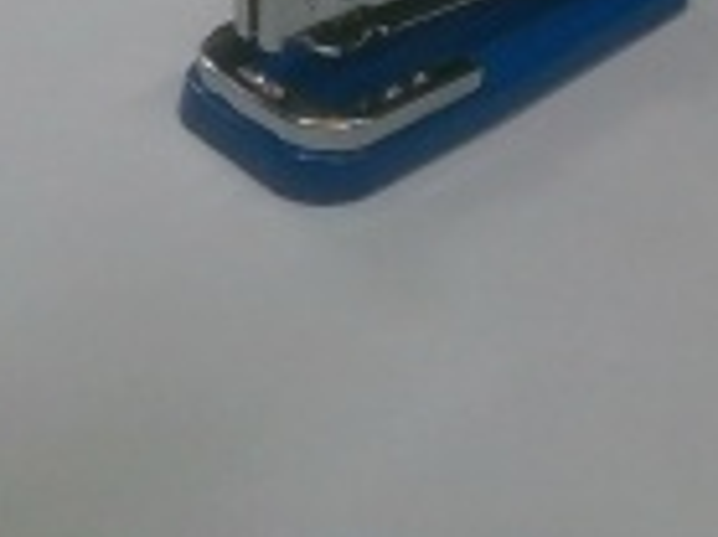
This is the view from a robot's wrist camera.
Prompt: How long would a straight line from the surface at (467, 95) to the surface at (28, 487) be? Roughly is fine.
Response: 130 millimeters.

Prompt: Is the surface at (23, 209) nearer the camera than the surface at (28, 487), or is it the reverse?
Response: The surface at (28, 487).

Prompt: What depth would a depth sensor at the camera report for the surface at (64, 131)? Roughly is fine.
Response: 255 millimeters.

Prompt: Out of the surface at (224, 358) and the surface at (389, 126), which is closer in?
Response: The surface at (224, 358).

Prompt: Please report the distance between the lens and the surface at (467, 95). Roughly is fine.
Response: 253 millimeters.

